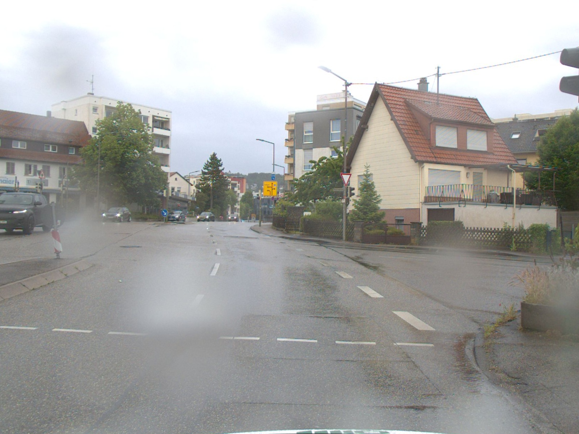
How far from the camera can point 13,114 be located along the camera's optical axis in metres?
77.4

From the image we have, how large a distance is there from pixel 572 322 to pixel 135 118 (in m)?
72.7

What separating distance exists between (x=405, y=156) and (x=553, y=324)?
27388mm

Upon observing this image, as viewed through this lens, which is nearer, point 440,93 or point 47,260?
point 47,260

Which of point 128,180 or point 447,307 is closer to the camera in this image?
point 447,307

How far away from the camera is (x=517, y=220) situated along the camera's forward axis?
31418 mm

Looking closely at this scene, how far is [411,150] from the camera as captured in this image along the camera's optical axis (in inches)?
1281

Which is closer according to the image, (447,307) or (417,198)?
(447,307)

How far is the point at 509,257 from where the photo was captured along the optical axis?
21.6 meters

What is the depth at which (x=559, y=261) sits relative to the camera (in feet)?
24.9

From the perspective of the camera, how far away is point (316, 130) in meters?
63.8

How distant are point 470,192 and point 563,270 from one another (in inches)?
1076

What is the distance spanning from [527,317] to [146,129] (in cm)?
7228

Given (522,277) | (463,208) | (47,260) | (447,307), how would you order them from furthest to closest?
(463,208)
(47,260)
(447,307)
(522,277)

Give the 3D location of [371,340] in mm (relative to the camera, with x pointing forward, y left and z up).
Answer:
(6940, -973, -1410)

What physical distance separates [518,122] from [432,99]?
2514 cm

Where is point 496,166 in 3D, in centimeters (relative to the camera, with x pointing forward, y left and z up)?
(3364, -1208, 279)

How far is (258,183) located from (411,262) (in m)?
45.4

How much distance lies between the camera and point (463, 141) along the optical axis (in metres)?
34.7

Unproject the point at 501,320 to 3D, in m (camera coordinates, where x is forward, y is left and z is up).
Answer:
(7.81, -2.87, -1.34)

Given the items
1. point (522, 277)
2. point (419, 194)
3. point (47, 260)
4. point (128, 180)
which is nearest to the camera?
point (522, 277)

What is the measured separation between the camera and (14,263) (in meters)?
14.1

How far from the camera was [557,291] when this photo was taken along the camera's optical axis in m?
7.36
